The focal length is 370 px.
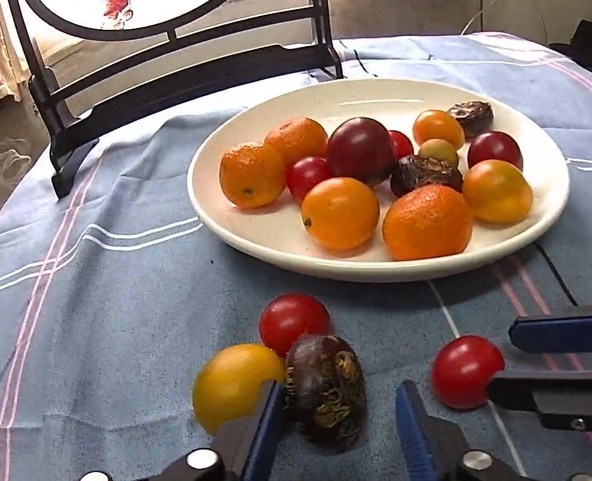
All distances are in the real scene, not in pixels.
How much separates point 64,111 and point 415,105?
415 mm

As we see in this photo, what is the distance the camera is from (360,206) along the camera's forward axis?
0.179 meters

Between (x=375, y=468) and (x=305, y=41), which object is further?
(x=305, y=41)

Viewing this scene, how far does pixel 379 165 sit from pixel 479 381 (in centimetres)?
12.6

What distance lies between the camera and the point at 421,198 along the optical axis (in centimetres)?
16.0

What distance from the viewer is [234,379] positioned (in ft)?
0.391

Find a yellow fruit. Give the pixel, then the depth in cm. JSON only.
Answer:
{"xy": [234, 386], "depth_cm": 11.8}

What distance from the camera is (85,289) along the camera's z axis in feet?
0.688

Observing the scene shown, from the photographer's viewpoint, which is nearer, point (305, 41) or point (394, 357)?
point (394, 357)

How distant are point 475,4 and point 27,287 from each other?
1.309 metres

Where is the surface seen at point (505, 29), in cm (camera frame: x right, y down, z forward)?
(67.0, -76.3, 95.7)

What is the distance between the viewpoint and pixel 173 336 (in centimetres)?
18.0

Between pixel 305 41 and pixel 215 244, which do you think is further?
pixel 305 41

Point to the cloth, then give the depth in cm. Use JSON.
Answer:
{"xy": [105, 326], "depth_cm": 19.2}

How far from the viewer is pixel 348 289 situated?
184mm

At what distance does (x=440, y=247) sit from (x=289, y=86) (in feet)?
1.211

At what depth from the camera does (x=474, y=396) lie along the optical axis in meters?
0.117

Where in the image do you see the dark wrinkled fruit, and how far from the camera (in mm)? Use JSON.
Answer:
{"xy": [326, 395], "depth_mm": 112}

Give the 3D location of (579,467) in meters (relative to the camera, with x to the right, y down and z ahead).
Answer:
(0.112, 0.086, 0.091)

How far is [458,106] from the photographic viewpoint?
271 mm
